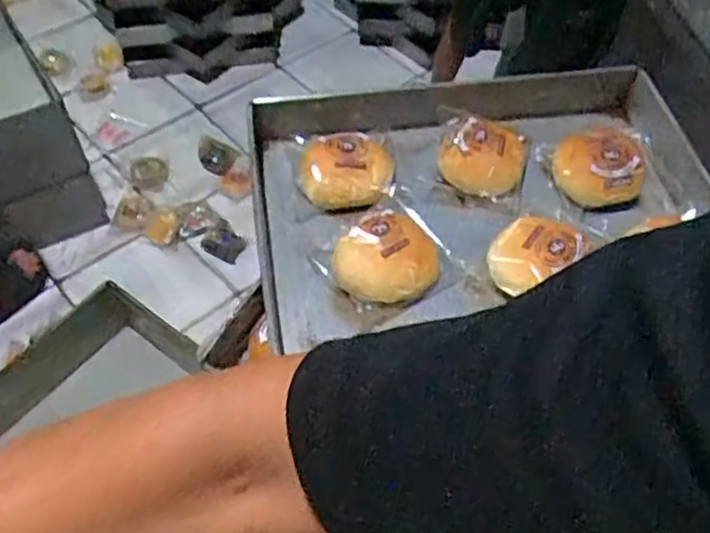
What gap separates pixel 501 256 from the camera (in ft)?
2.217

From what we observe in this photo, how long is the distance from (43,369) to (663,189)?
1.212 metres

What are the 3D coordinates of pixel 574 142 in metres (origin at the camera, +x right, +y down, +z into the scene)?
(0.232, -0.130, 0.745)

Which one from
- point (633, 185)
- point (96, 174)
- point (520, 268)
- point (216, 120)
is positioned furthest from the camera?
point (216, 120)

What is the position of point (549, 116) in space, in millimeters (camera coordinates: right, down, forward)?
(227, -175, 822)

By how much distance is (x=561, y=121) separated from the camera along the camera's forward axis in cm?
82.4

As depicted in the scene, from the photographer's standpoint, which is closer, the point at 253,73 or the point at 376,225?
the point at 376,225

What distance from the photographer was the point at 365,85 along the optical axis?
2476 millimetres

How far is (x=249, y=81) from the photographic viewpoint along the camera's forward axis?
2.308 m

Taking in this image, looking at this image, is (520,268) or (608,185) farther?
(608,185)

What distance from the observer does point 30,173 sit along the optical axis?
1.660 m

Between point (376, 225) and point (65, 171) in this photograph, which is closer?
point (376, 225)

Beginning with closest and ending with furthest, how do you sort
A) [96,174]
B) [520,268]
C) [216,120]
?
1. [520,268]
2. [96,174]
3. [216,120]

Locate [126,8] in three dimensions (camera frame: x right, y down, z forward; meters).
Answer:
(-0.722, -0.814, 2.225)

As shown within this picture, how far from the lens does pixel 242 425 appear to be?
284 millimetres

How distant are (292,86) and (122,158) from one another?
2.187 feet

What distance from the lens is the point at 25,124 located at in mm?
1619

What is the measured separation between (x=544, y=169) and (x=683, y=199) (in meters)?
0.154

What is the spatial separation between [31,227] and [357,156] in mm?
1230

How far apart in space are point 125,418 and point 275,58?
2.207 m

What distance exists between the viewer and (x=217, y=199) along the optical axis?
1.842 meters

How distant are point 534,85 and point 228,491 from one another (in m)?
0.622

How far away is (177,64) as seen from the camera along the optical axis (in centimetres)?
221.3
